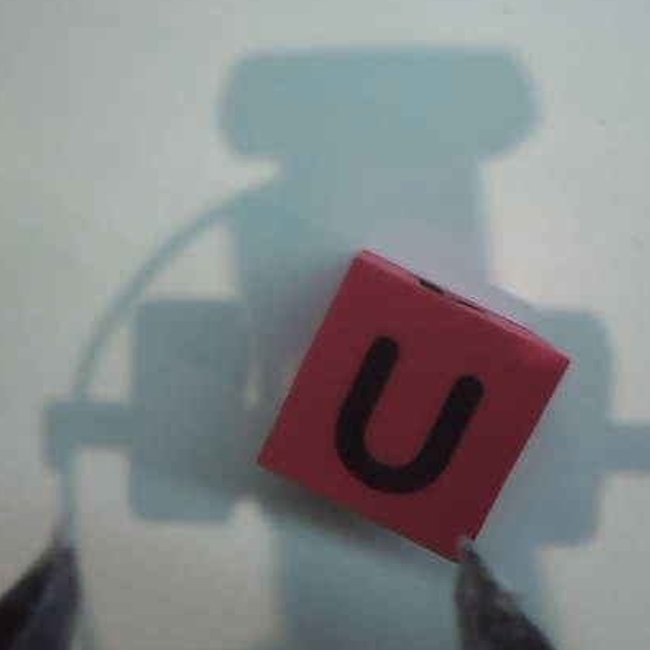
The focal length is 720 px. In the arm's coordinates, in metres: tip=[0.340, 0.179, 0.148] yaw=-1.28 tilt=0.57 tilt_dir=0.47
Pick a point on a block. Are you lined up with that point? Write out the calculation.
Block: pixel (412, 403)
Where the gripper would land: (329, 454)
Error right in the picture ≈ 0.018 m
Error up in the picture ≈ 0.011 m
Picture right, in the arm's axes = (cos(yaw), sin(yaw)) = (cos(-1.28), sin(-1.28)) = (0.287, -0.958)
Picture up, in the arm's axes = (-sin(yaw), cos(yaw)) = (0.958, 0.287)
Move = error right × picture right + error up × picture up = 0.018 × (0.287, -0.958) + 0.011 × (0.958, 0.287) = (0.016, -0.014) m
New position = tip + move = (0.340, 0.179) + (0.016, -0.014) = (0.356, 0.165) m
Distance to move = √(0.016² + (-0.014)²) = 0.021 m
Lined up (within 0.02 m)? 0.021 ≥ 0.02, so no
